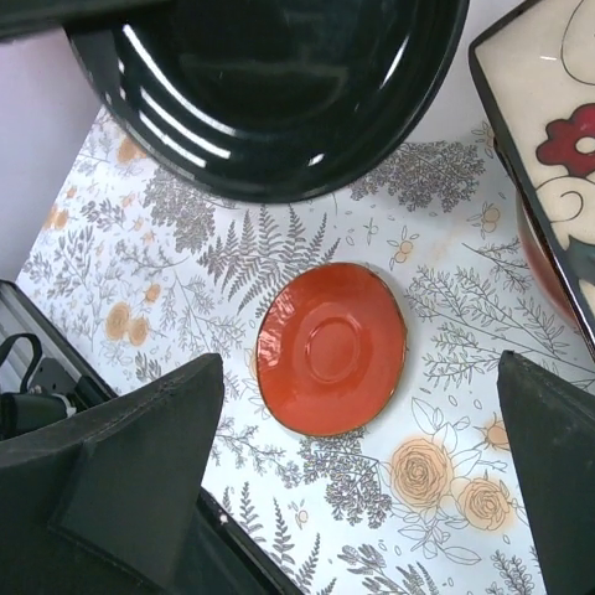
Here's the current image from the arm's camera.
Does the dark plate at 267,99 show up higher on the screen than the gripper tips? Yes.
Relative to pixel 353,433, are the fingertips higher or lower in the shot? Higher.
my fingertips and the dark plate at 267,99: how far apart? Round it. 0.10 meters.
